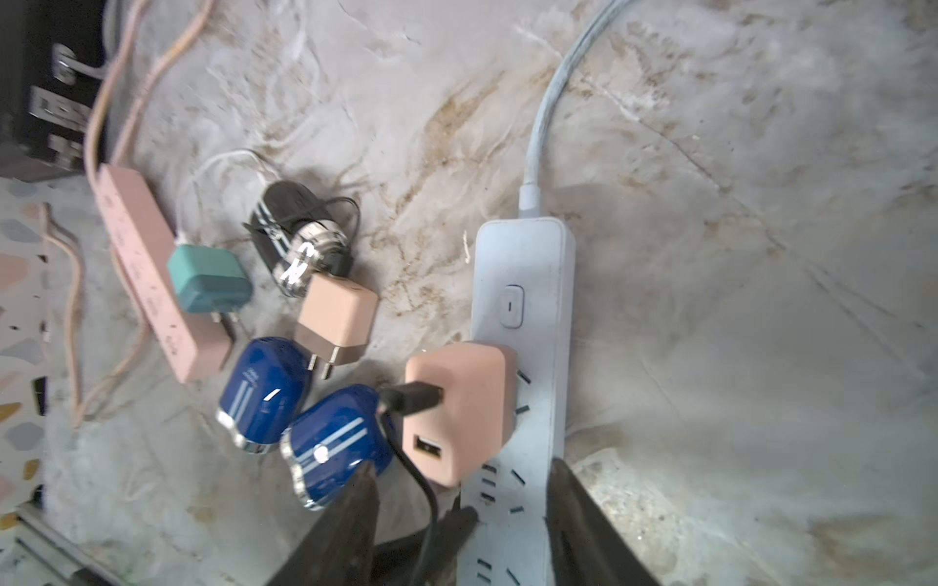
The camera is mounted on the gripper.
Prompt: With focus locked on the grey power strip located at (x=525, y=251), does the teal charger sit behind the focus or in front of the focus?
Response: Behind the focus.

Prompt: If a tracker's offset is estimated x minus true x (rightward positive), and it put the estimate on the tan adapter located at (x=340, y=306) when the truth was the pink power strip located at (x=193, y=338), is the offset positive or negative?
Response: Positive.

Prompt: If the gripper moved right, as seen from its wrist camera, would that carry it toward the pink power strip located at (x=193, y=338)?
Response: No.

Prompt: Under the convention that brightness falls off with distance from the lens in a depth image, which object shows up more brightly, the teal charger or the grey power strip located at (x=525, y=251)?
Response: The grey power strip.

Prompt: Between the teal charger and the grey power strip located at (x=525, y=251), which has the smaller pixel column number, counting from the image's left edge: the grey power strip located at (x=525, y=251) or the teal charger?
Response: The teal charger.

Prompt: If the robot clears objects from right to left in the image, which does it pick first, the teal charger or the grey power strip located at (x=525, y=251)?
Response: The grey power strip.

